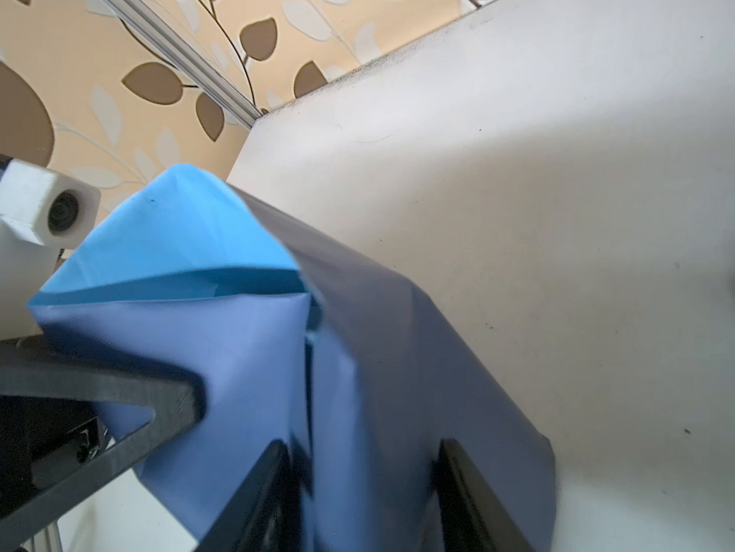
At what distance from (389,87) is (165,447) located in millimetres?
430

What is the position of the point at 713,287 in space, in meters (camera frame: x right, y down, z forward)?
(0.164, 0.005, 0.165)

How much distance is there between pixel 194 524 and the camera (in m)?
0.116

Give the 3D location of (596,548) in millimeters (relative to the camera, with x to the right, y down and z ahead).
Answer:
(100, 111, 155)

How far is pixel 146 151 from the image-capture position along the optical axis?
2.038 feet

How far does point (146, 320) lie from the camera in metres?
0.119

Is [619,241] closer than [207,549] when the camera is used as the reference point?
No

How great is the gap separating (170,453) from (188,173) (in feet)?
0.305

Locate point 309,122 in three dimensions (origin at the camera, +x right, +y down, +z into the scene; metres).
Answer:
(-0.092, -0.229, 0.535)

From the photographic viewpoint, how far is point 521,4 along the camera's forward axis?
339 mm

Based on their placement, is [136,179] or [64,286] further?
[136,179]

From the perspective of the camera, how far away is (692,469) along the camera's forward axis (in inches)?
5.79

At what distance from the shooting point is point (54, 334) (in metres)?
0.130

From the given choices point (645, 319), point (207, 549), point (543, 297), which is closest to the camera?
point (207, 549)

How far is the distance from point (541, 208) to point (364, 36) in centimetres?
38.8

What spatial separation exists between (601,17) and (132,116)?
0.703 m

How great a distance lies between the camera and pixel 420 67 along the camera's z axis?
0.406 m

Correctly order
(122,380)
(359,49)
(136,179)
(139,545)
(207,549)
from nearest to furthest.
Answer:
1. (207,549)
2. (122,380)
3. (139,545)
4. (359,49)
5. (136,179)

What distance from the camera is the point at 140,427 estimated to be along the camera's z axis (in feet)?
0.387

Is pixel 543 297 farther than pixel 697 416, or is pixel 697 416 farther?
pixel 543 297

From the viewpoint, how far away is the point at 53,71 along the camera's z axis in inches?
20.58

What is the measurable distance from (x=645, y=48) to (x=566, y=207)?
0.123 meters

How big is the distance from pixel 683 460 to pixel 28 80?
32.41 inches
